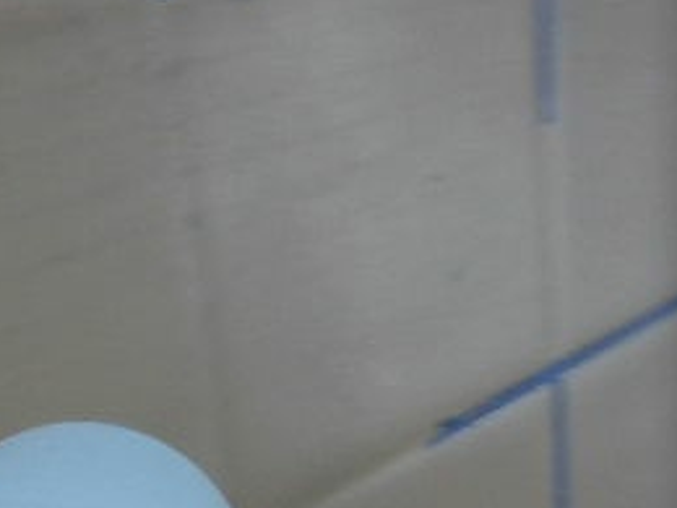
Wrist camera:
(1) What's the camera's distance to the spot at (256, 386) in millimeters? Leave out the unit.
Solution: 516
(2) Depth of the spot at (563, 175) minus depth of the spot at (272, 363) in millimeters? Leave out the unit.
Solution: 141
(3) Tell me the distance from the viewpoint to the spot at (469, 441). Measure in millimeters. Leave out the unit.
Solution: 638
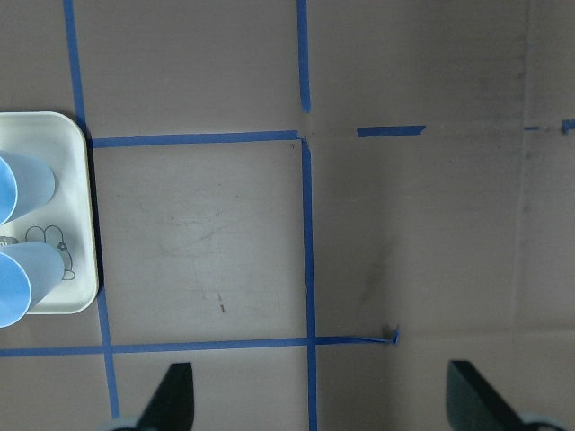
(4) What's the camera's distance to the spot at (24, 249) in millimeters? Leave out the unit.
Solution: 419
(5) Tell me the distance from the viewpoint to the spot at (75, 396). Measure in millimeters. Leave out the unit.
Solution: 499
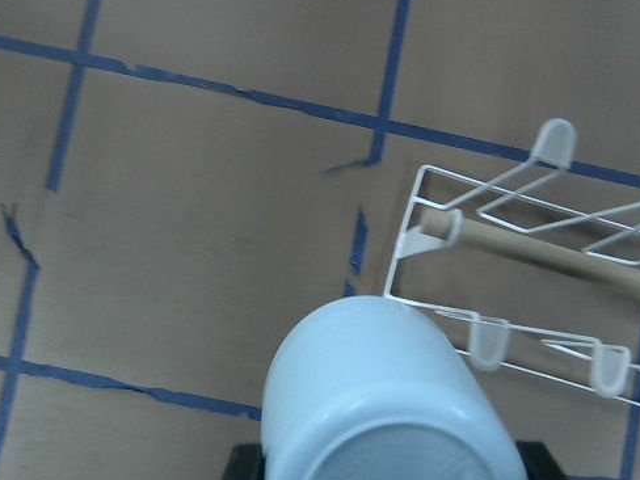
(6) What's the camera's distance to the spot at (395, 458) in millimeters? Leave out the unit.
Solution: 127
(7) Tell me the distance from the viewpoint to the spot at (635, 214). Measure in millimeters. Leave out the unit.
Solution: 473
